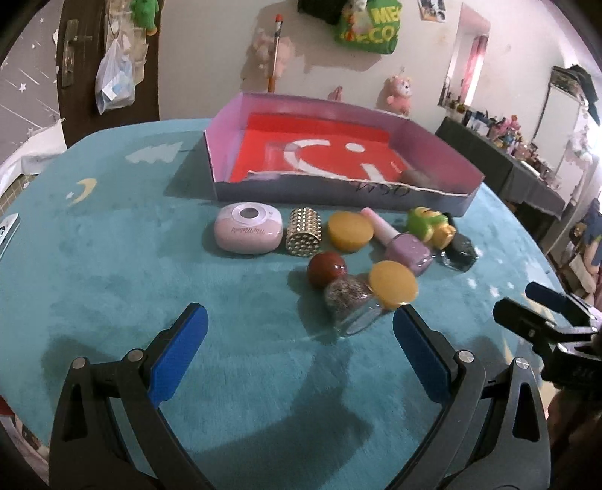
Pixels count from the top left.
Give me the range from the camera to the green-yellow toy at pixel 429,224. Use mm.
184 millimetres.
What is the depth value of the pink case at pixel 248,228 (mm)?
155 millimetres.
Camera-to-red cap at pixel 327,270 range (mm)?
140 millimetres.
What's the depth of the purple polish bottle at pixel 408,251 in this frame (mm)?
168 millimetres.
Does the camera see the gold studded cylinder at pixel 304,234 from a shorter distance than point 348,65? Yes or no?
Yes.
